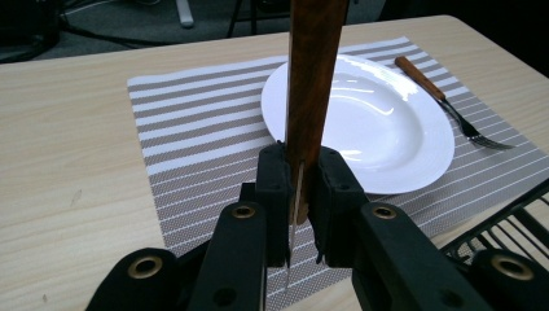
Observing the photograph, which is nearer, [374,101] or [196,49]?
[374,101]

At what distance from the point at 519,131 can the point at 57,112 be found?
564mm

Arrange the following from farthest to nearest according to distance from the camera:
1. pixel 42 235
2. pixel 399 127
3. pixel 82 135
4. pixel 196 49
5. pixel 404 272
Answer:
pixel 196 49, pixel 399 127, pixel 82 135, pixel 42 235, pixel 404 272

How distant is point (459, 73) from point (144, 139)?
0.465 m

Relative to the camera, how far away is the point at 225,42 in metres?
0.423

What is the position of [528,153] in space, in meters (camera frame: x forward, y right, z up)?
(0.345, 0.314, 0.003)

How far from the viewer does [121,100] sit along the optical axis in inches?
12.76

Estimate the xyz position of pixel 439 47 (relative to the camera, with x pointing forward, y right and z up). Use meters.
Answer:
(0.483, 0.286, 0.188)

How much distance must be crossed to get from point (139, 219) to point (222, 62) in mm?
240

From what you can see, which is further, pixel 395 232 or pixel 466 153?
pixel 466 153

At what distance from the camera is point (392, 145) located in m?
0.314

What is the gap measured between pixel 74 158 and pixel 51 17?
4.876 ft

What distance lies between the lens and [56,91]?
322 millimetres

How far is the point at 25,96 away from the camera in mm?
312

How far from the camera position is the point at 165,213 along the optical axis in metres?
0.246

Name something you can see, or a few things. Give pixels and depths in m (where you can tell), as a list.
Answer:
- caddy [512,224]
- plate [389,122]: 0.335 m

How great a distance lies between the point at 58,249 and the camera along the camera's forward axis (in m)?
0.219

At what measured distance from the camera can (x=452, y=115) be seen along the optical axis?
0.370 m
